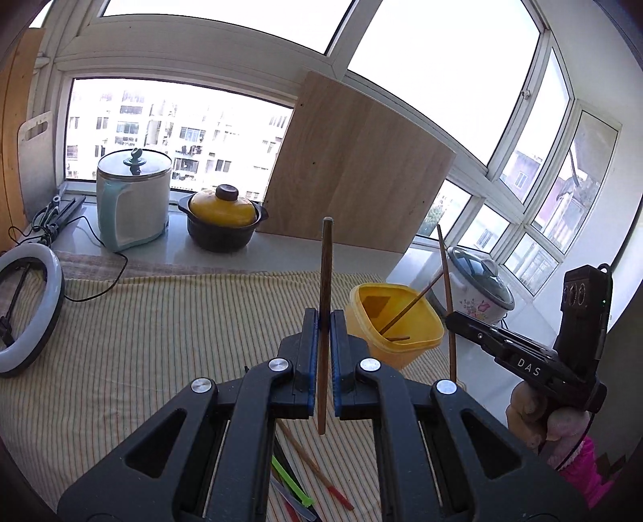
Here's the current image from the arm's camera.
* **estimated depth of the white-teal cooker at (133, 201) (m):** 0.328
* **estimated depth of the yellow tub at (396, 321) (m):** 0.404
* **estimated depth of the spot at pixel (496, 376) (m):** 0.499
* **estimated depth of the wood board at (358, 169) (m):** 0.614
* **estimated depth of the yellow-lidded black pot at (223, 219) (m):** 0.450
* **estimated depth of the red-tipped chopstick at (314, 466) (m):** 0.222
